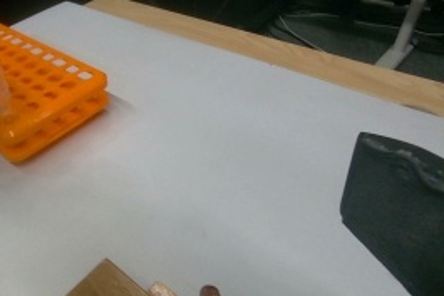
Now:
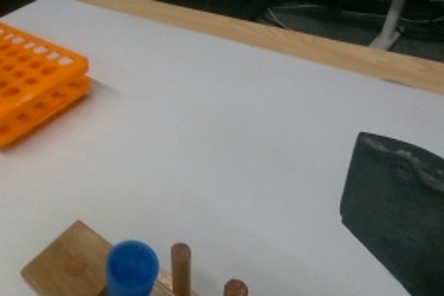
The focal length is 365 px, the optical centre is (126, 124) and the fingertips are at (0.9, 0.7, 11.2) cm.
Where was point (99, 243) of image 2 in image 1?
[128, 284]
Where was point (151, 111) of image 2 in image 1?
[170, 130]
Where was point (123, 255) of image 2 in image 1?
out of view
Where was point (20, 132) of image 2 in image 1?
[37, 148]
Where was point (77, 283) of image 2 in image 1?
out of view
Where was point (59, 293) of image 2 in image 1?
out of view
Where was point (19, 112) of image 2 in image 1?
[37, 128]
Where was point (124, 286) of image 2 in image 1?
out of view
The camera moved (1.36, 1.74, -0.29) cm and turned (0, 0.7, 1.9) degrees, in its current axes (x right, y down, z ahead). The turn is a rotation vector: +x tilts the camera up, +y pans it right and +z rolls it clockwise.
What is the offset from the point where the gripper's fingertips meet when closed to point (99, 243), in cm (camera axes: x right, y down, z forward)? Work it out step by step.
In image 1: (128, 284)
Lens distortion: small
Without the rotation = (128, 284) rotated by (0, -0.7, -1.9) degrees = (129, 284)
Shift in y = 284 − 243 = 41 px
Pixels from centre = 284 − 124 = 160 px
Depth = (focal length × move down − pixels from centre × move ahead) ÷ shift = (365 × 1.74 − 160 × (-0.29)) ÷ 41 = (635.1 − (-46.4)) ÷ 41 = 681.5 ÷ 41 = 16.6 cm
Right of the camera = (x − centre x) × depth ÷ focal length = (99 − 126) × 16.6 ÷ 365 = -1.2 cm
Down from the camera = (y − centre y) × depth ÷ focal length = (243 − 124) × 16.6 ÷ 365 = 5.4 cm
From the fingertips = (right, down, depth) − fingertips = (-1.2, 5.4, 16.6) − (0.9, 0.7, 11.2) = (-2.1, 4.7, 5.4) cm
Would the fingertips close on that exact spot? no
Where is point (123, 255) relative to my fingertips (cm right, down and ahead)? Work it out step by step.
In image 1: out of view, so can't triangulate
Estimated depth ≈ 11.3 cm
Right of the camera = (x − centre x) × depth ÷ focal length = (123 − 126) × 11.3 ÷ 365 = -0.1 cm
Down from the camera = (y − centre y) × depth ÷ focal length = (255 − 124) × 11.3 ÷ 365 = 4.1 cm
From the fingertips = (right, down, depth) − fingertips = (-0.1, 4.1, 11.3) − (0.9, 0.7, 11.2) = (-1.0, 3.4, 0.1) cm
Would the fingertips close on that exact spot? no
